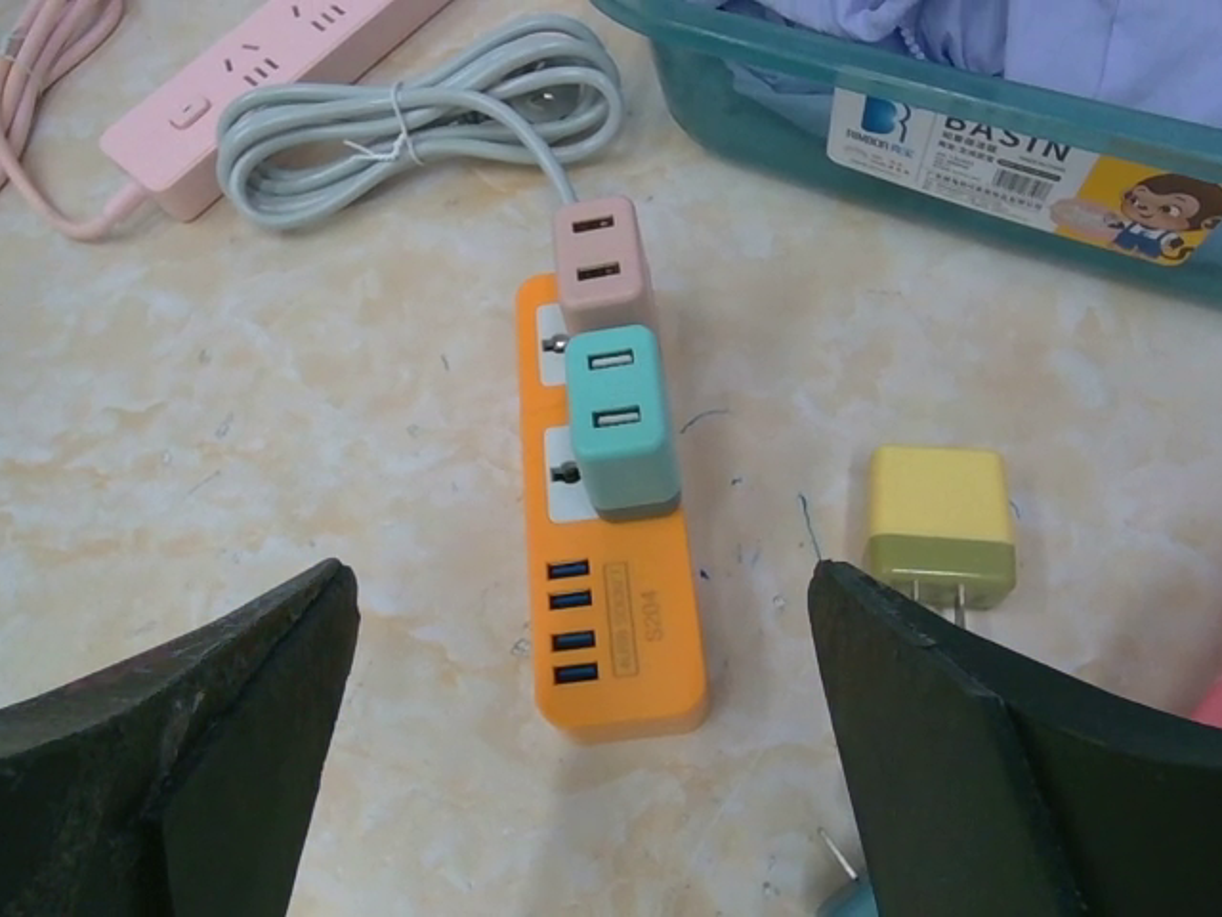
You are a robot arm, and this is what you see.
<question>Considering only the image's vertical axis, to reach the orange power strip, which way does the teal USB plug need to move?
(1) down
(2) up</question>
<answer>(1) down</answer>
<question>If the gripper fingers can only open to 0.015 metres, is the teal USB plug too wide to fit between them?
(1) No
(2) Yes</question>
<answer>(2) Yes</answer>
